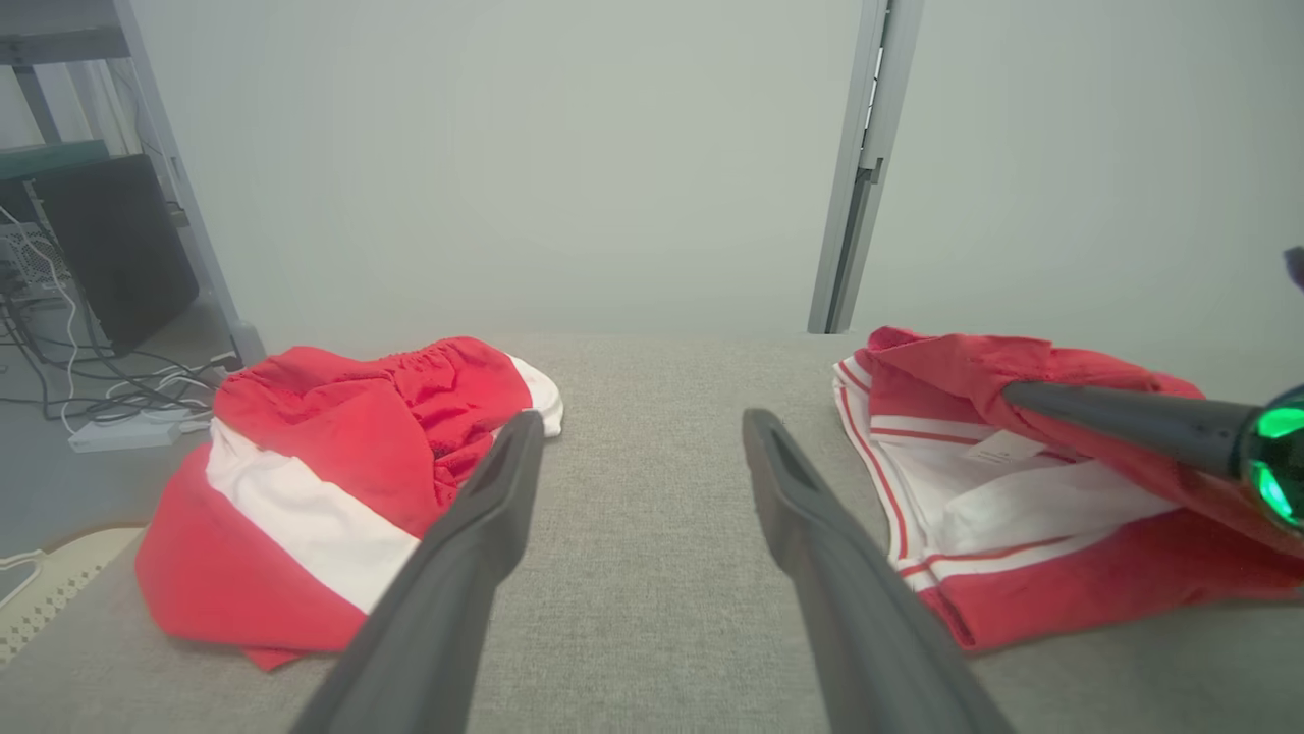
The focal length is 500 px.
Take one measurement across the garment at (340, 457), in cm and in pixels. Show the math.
True size ~ 24.5 cm
Edges: (167, 632), (461, 337)
Size in the image = sqrt((461 - 167)**2 + (632 - 337)**2) = 416 px
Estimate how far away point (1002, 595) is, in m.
0.20
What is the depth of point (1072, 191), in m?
0.68
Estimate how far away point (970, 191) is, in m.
0.69
